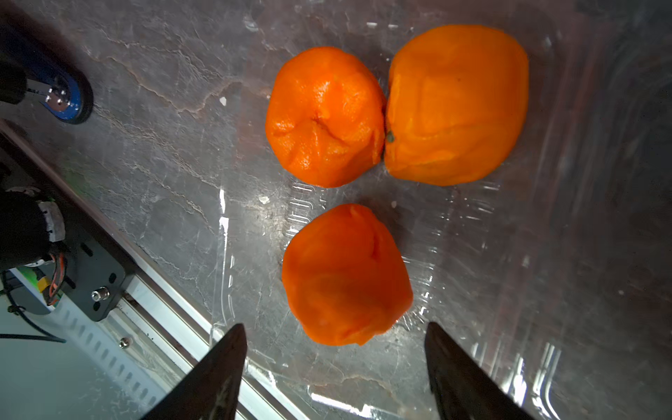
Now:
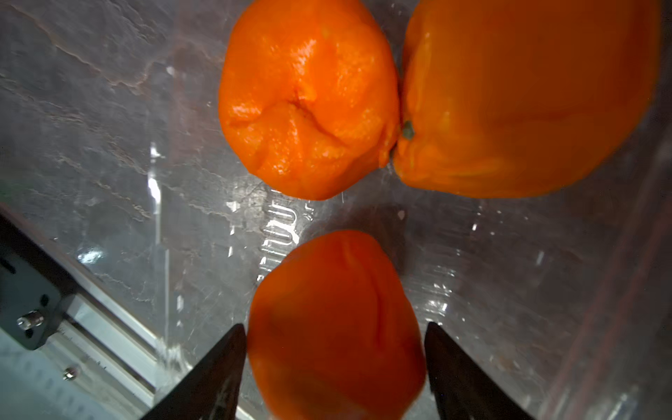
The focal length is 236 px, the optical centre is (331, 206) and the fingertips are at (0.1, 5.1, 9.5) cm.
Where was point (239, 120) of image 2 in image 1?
[279, 131]
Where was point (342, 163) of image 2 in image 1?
[347, 157]
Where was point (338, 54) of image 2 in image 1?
[343, 89]
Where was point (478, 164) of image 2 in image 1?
[431, 155]
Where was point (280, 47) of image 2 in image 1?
[307, 86]
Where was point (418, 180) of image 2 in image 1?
[399, 169]
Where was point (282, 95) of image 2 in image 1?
[307, 115]
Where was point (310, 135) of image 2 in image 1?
[326, 140]
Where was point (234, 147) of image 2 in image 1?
[275, 149]
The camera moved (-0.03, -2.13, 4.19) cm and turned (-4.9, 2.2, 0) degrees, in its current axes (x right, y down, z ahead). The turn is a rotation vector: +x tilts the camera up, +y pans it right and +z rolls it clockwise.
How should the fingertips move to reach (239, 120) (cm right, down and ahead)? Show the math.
Same point in image 1: (279, 131)
Lens distortion: small
With the camera's turn undone = (279, 131) rotated by (4.9, -2.2, 0) degrees = (268, 107)
Shift in x = 268 − 239 = 29 px
Pixels from centre = 268 − 331 = -63 px
Depth = (focal length × move right − pixels from centre × move ahead) ÷ shift = (236 × (-0.03) − (-63) × 4.19) ÷ 29 = (-7.08 − (-263.97)) ÷ 29 = 256.89 ÷ 29 = 8.9 cm
Right of the camera ≈ -3.5 cm
Down from the camera ≈ -3.0 cm
From the fingertips = (right, down, depth) − fingertips = (-3.5, -3.0, 8.9) − (0.1, 5.1, 9.5) = (-3.6, -8.1, -0.6) cm
Between the fingers? no
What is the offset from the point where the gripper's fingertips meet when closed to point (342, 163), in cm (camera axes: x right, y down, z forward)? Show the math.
Same point in image 1: (347, 157)
Lens distortion: small
With the camera's turn undone = (347, 157) rotated by (4.9, -2.2, 0) degrees = (338, 136)
Shift in y = 136 − 163 = -27 px
Pixels from centre = 136 − 206 = -70 px
Depth = (focal length × move down − pixels from centre × move ahead) ÷ shift = (236 × (-2.13) − (-70) × 4.19) ÷ (-27) = (-502.68 − (-293.3)) ÷ (-27) = -209.38 ÷ (-27) = 7.8 cm
Right of the camera = (x − centre x) × depth ÷ focal length = (342 − 331) × 7.8 ÷ 236 = 0.4 cm
Down from the camera = (y − centre y) × depth ÷ focal length = (163 − 206) × 7.8 ÷ 236 = -1.4 cm
From the fingertips = (right, down, depth) − fingertips = (0.4, -1.4, 7.8) − (0.1, 5.1, 9.5) = (0.3, -6.5, -1.7) cm
Between the fingers? no
